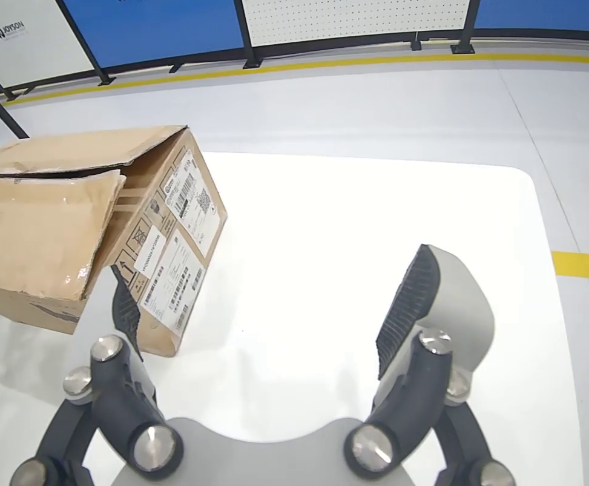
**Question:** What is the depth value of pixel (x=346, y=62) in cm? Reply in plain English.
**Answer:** I'd estimate 209.3 centimeters.

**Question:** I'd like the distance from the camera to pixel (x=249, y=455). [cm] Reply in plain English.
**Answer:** It's roughly 5.8 centimeters from the lens.

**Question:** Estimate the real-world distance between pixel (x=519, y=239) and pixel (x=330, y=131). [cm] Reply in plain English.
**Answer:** About 141.5 centimeters apart.

